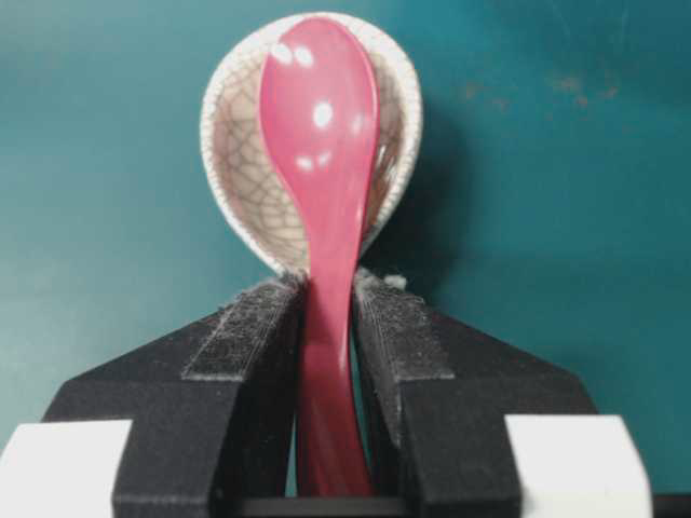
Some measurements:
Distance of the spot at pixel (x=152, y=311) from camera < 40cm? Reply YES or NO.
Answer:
YES
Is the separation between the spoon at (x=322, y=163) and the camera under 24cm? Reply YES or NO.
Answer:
YES
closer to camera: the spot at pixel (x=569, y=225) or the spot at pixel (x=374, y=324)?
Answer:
the spot at pixel (x=374, y=324)
